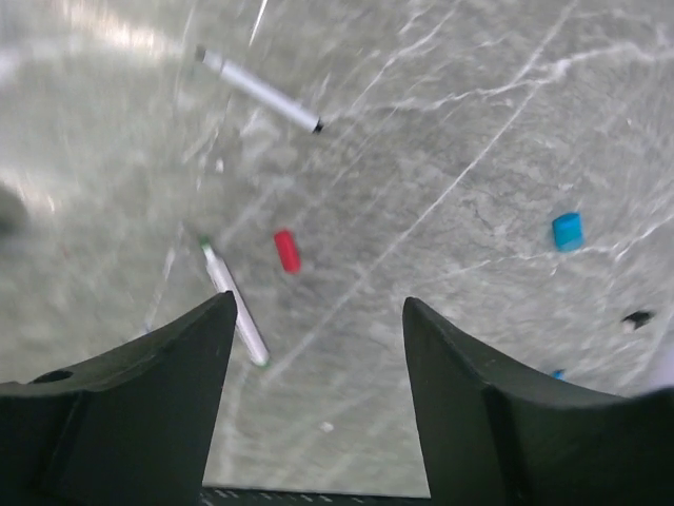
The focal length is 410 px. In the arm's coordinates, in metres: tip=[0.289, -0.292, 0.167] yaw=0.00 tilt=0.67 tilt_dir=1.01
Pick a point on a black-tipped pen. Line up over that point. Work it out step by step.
Black-tipped pen: at (258, 91)
Going straight down, the gripper lands at: (241, 214)
Gap right in the image ~ 0.014 m
Gap up in the image ~ 0.079 m
Image right, in the arm's axes = (cos(yaw), sin(yaw)) = (cos(0.00), sin(0.00)) = (1.000, 0.000)
Image up, in the arm's axes = (-sin(yaw), cos(yaw)) = (0.000, 1.000)
Move = gap right * image right + gap up * image up = 0.014 * (1.000, 0.000) + 0.079 * (0.000, 1.000) = (0.014, 0.079) m
New position = tip + move = (0.289, -0.292) + (0.014, 0.079) = (0.303, -0.213) m
Length of the move = sqrt(0.014**2 + 0.079**2) = 0.080 m
Lined up before moving (within 0.02 m)? 0.080 >= 0.02, so no
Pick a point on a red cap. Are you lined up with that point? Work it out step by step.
Red cap: at (286, 251)
Going straight down, the gripper lands at: (241, 214)
Gap right in the image ~ 0.030 m
Gap up in the image ~ -0.029 m
Image right, in the arm's axes = (cos(yaw), sin(yaw)) = (cos(0.00), sin(0.00)) = (1.000, 0.000)
Image up, in the arm's axes = (-sin(yaw), cos(yaw)) = (0.000, 1.000)
Move = gap right * image right + gap up * image up = 0.030 * (1.000, 0.000) + (-0.029) * (0.000, 1.000) = (0.030, -0.029) m
New position = tip + move = (0.289, -0.292) + (0.030, -0.029) = (0.319, -0.321) m
Length of the move = sqrt(0.030**2 + (-0.029)**2) = 0.042 m
Lined up (within 0.02 m)? 0.042 >= 0.02, so no
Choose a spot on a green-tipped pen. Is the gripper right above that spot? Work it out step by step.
Green-tipped pen: at (248, 330)
Going straight down, the gripper lands at: (241, 214)
Gap right in the image ~ -0.002 m
Gap up in the image ~ -0.086 m
Image right, in the arm's axes = (cos(yaw), sin(yaw)) = (cos(0.00), sin(0.00)) = (1.000, 0.000)
Image up, in the arm's axes = (-sin(yaw), cos(yaw)) = (0.000, 1.000)
Move = gap right * image right + gap up * image up = -0.002 * (1.000, 0.000) + (-0.086) * (0.000, 1.000) = (-0.002, -0.086) m
New position = tip + move = (0.289, -0.292) + (-0.002, -0.086) = (0.287, -0.378) m
Length of the move = sqrt((-0.002)**2 + (-0.086)**2) = 0.086 m
Lined up (within 0.02 m)? 0.086 >= 0.02, so no
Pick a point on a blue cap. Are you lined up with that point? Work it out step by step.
Blue cap: at (567, 231)
Going straight down, the gripper lands at: (241, 214)
Gap right in the image ~ 0.291 m
Gap up in the image ~ -0.033 m
Image right, in the arm's axes = (cos(yaw), sin(yaw)) = (cos(0.00), sin(0.00)) = (1.000, 0.000)
Image up, in the arm's axes = (-sin(yaw), cos(yaw)) = (0.000, 1.000)
Move = gap right * image right + gap up * image up = 0.291 * (1.000, 0.000) + (-0.033) * (0.000, 1.000) = (0.291, -0.033) m
New position = tip + move = (0.289, -0.292) + (0.291, -0.033) = (0.580, -0.325) m
Length of the move = sqrt(0.291**2 + (-0.033)**2) = 0.293 m
Lined up (within 0.02 m)? 0.293 >= 0.02, so no
